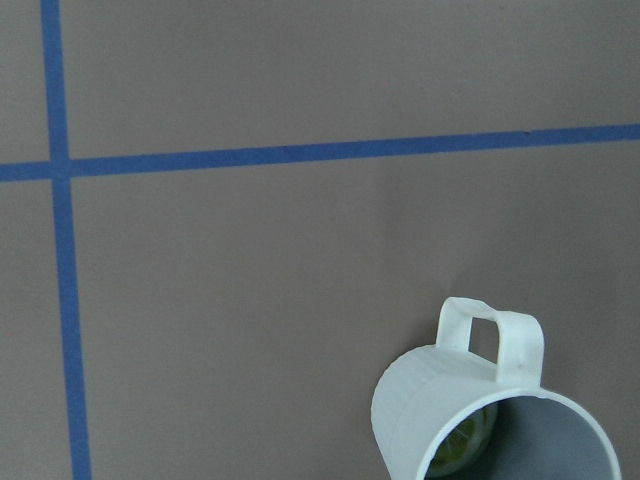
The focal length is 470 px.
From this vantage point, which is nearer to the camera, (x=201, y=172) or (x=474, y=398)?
(x=474, y=398)

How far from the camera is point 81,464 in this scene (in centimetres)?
25.3

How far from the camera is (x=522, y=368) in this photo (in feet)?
0.64

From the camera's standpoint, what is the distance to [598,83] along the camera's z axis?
28.0 centimetres

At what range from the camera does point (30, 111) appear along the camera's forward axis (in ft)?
0.83

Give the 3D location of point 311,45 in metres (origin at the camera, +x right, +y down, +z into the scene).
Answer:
(-0.005, -0.113, 0.266)

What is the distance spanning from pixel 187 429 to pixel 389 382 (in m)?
0.12

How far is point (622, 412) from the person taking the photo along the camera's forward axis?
0.912 ft

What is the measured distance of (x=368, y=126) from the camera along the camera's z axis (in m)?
0.27

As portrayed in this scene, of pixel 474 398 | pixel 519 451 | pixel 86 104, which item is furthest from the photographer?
pixel 86 104

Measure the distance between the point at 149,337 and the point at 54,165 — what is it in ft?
0.35

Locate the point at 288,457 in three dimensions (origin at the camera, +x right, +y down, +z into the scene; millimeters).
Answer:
(-18, 121, 262)

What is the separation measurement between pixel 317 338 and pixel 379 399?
0.154 ft

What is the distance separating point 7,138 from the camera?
0.825 feet

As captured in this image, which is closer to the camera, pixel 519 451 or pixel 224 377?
pixel 519 451

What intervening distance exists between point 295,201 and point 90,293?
12.3cm

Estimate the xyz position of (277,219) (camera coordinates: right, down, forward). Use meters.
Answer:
(-0.024, -0.013, 0.263)

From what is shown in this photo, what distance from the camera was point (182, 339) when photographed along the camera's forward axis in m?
0.26

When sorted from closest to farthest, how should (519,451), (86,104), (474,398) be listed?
(474,398), (519,451), (86,104)

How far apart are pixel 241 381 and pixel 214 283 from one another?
0.06 m

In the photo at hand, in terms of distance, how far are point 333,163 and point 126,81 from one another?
12.3cm

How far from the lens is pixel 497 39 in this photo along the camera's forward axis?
0.28 metres
